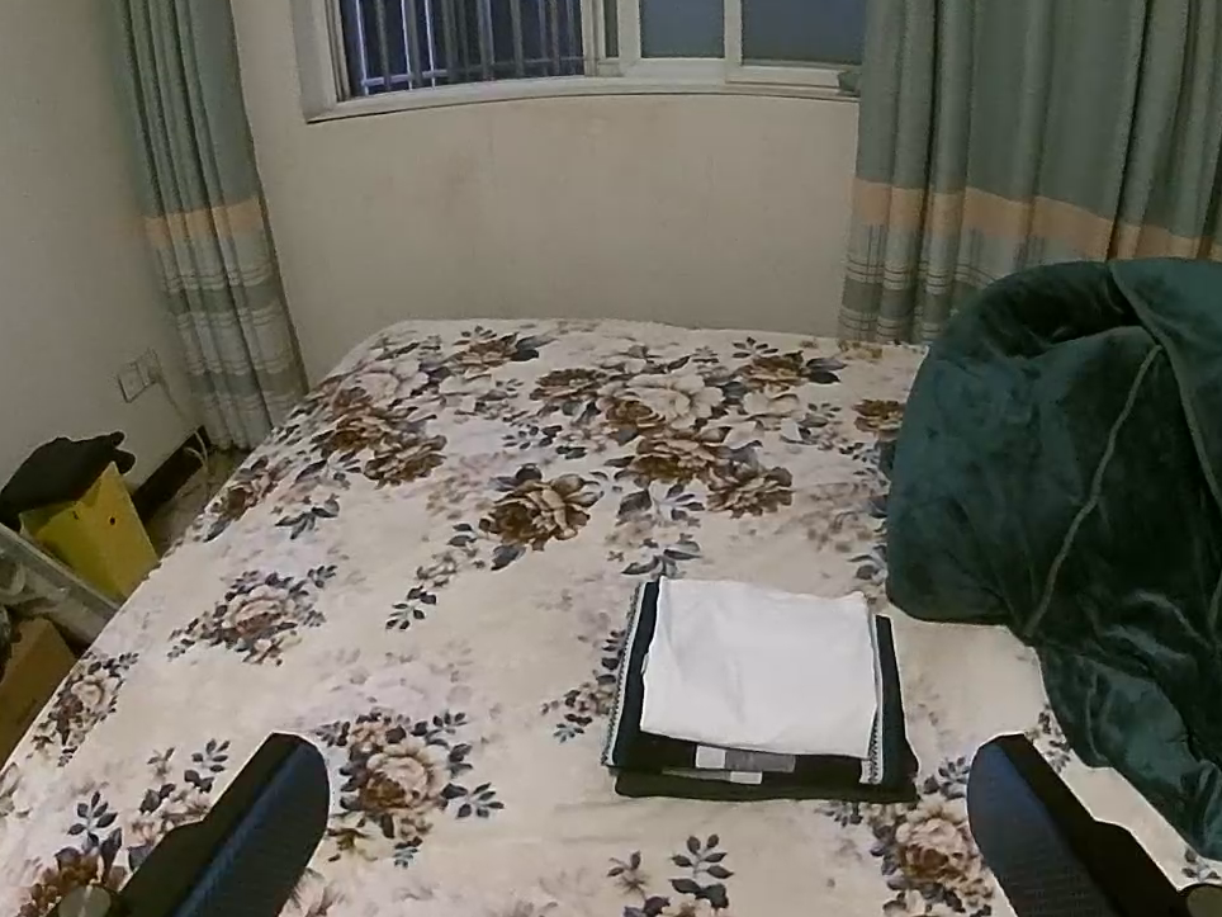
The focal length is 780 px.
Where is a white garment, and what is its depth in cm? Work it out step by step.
Position in the image: (762, 670)
Edges: (645, 656), (877, 681)
Size in pixels = sqrt((877 - 645)^2 + (681 - 656)^2) = 233 px
Actual size ≈ 23.0 cm
Depth = focal length * actual size / size in pixels = 780 * 23.0 / 233 = 77.0 cm
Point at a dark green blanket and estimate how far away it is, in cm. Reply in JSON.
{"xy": [1156, 469], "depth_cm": 83.4}
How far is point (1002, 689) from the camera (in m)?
0.84
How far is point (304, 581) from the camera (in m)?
1.01
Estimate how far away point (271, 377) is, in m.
1.95
